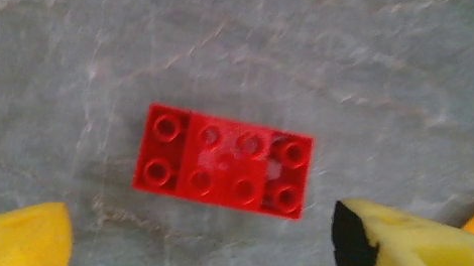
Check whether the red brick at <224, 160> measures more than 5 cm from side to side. Nope
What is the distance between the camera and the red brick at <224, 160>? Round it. 15 cm
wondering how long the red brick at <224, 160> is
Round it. 6 cm
